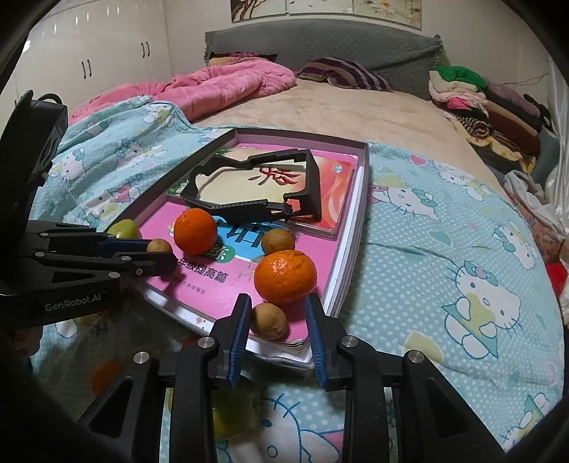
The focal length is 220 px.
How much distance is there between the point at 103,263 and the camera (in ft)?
0.320

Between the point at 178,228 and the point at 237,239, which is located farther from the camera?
the point at 237,239

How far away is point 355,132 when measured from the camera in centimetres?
40.9

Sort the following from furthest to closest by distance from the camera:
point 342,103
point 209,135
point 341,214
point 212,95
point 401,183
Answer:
1. point 342,103
2. point 212,95
3. point 209,135
4. point 401,183
5. point 341,214

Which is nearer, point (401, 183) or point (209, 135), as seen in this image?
point (401, 183)

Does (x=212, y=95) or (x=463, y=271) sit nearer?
(x=463, y=271)

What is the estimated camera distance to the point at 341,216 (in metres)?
0.206

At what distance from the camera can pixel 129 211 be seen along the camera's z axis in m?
0.202

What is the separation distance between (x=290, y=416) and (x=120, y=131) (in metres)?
0.559

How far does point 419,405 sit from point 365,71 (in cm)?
157.8

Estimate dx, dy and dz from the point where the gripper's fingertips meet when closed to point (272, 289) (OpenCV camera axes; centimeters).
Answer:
(-0.6, -0.9, 0.3)

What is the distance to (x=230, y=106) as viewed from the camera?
63.9 cm

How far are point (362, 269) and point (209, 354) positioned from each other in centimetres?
13.9

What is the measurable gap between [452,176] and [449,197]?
86 mm

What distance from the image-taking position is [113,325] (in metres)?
0.142

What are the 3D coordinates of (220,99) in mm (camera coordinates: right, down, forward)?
(-193, -461, 575)

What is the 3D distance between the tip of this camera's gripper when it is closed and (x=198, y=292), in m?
0.074

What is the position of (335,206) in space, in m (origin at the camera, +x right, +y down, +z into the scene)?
(0.055, -0.037, 0.212)

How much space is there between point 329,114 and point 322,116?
0.041m

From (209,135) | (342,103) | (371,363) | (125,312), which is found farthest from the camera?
(342,103)

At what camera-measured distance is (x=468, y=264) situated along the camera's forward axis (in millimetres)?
160

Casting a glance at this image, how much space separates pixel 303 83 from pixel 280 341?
1428mm

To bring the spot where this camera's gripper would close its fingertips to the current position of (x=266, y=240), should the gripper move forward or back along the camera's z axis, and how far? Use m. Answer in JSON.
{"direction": "forward", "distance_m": 0.043}

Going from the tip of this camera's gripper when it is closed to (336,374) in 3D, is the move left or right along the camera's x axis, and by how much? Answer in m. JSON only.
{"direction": "right", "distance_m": 0.018}

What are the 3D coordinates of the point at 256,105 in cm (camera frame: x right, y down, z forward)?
(-7.9, -44.8, 61.2)

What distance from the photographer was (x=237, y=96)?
2.099 ft

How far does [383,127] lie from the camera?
17.83 inches
